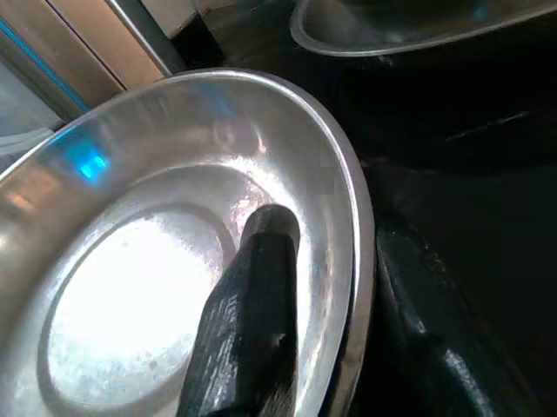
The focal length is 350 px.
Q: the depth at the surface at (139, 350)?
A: about 12.6 centimeters
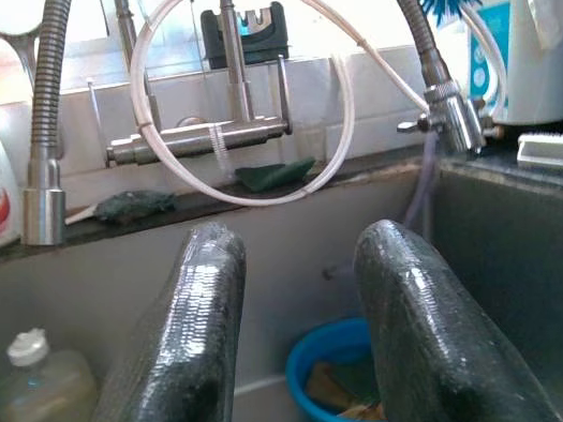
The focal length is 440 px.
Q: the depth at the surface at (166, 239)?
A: about 40.4 centimeters
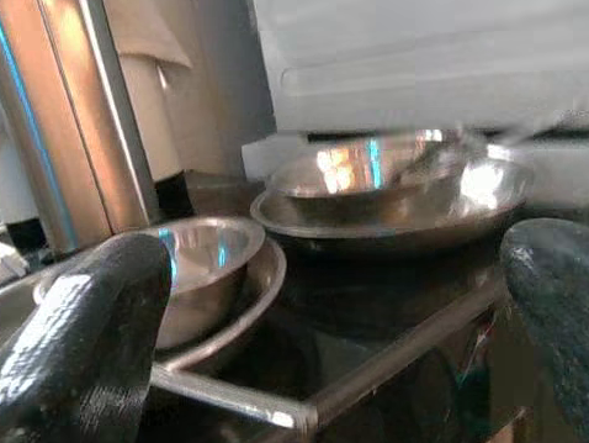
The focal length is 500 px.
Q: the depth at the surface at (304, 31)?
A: about 53.4 centimeters
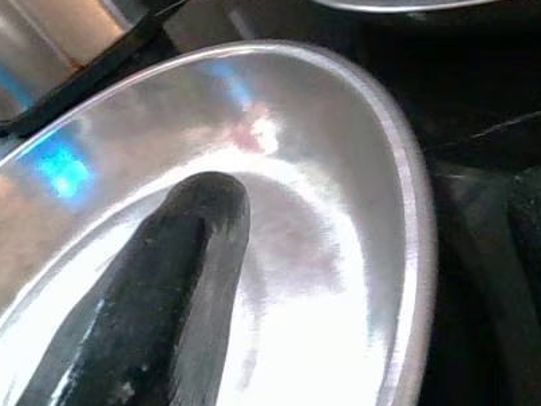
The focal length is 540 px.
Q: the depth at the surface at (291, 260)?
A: about 14.8 centimeters
